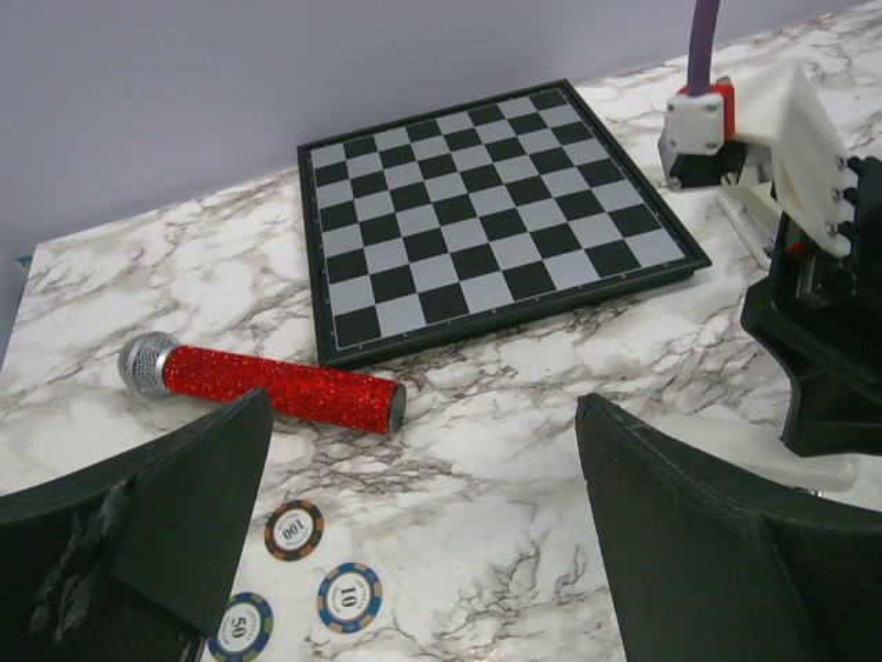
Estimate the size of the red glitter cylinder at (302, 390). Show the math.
True size: about 18.9 cm
Edges: (162, 364), (403, 410)
Size in the image = sqrt((403 - 162)^2 + (410 - 364)^2) = 245 px
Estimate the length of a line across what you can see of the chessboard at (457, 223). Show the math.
True size: about 31.5 cm
Edges: (309, 262), (644, 176)
Size in the image = sqrt((644 - 309)^2 + (262 - 176)^2) = 346 px
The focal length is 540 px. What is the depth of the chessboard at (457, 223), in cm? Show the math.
Distance from the camera = focal length * true size / size in the image = 540 * 31.5 / 346 = 49.2 cm
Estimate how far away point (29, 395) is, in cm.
46.1
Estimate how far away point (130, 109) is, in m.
0.53
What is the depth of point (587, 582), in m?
0.32
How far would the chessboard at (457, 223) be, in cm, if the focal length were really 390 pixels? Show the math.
Distance from the camera = focal length * true size / size in the image = 390 * 31.5 / 346 = 35.5 cm
